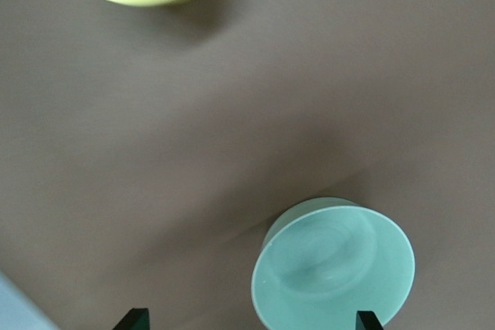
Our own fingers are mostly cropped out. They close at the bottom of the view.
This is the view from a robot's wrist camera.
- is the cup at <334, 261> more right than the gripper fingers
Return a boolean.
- True
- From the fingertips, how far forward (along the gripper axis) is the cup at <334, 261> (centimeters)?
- 13.0cm or so.
